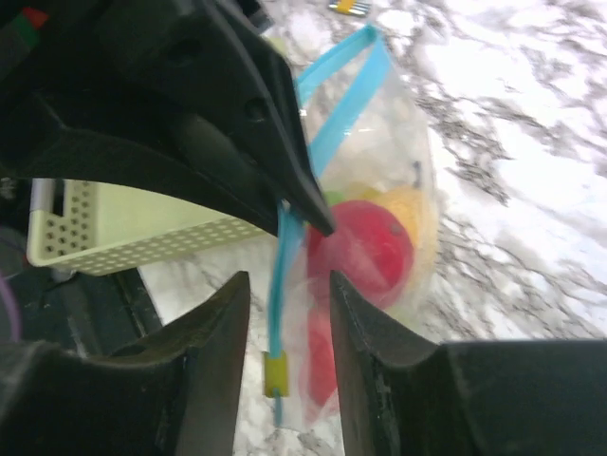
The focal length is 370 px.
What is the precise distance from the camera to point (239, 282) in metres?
0.131

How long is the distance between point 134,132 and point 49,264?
33.8cm

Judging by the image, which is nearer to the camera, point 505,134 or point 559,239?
point 559,239

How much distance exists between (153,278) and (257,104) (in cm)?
36.6

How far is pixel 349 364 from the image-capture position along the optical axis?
89 millimetres

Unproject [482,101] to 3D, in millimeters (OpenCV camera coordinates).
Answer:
(209, -152, 437)

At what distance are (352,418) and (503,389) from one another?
0.059 metres

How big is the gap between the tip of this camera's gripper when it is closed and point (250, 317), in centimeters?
25.9

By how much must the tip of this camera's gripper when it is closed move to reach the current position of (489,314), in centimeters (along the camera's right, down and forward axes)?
(18.2, 6.2, 20.5)

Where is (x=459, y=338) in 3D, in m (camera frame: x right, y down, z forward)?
(0.146, 0.103, 0.351)

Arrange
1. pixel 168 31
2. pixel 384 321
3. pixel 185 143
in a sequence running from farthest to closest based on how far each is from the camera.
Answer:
pixel 185 143 > pixel 384 321 > pixel 168 31

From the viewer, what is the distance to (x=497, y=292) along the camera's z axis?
0.360 m

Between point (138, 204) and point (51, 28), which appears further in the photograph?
point (138, 204)

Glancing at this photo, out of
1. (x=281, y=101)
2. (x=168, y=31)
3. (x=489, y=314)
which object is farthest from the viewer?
(x=489, y=314)

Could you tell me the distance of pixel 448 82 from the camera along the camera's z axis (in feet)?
1.491

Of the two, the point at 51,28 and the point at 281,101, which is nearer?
the point at 51,28

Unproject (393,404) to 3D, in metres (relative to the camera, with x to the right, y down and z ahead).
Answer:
(0.013, 0.026, 0.055)

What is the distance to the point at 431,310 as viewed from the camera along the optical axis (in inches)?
14.36

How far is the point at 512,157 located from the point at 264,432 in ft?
1.265

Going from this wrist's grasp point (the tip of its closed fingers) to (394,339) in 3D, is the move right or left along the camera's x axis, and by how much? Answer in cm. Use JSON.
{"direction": "right", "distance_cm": 2.6}

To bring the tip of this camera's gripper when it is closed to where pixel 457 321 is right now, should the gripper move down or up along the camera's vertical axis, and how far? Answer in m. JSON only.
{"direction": "down", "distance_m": 0.068}

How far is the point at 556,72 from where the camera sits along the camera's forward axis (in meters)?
0.434

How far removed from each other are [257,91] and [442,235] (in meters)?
0.326

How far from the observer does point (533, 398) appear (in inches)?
1.29

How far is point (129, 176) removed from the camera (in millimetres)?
112

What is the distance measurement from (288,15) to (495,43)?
28.6 cm

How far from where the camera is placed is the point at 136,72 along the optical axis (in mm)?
79
